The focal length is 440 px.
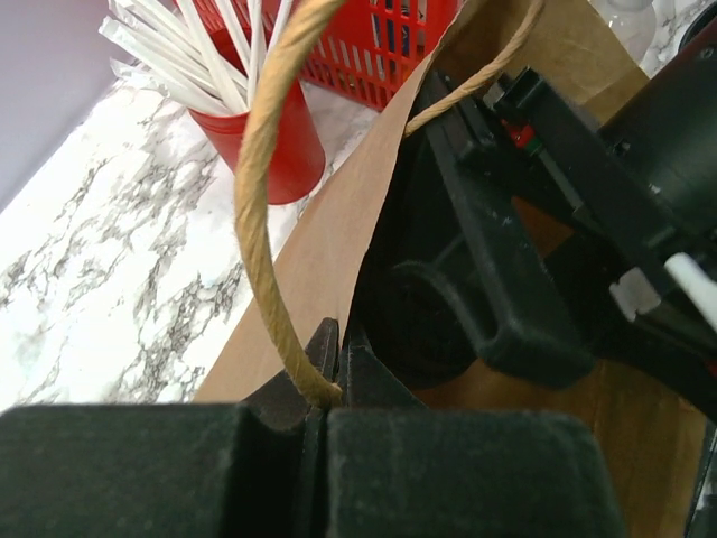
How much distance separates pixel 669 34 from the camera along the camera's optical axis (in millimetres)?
523

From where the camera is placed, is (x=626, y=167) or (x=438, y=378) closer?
(x=626, y=167)

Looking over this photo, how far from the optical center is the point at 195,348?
46.3 cm

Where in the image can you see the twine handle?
[255, 191]

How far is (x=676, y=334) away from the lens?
0.088 meters

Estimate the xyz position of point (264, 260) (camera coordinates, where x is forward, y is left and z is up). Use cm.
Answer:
(7.0, 1.5, 0.2)

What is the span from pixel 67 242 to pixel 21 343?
12.5cm

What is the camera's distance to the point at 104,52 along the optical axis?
585 millimetres

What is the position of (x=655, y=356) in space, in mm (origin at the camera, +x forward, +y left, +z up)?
(139, -94, -26)

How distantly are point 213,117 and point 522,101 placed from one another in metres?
0.313

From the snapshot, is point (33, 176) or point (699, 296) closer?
point (699, 296)

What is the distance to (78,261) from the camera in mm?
516

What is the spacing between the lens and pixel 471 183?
102 millimetres

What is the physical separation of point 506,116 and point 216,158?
1.565 ft

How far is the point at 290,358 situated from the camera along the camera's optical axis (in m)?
0.079

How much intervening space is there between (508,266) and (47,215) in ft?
2.063

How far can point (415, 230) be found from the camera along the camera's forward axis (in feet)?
0.473
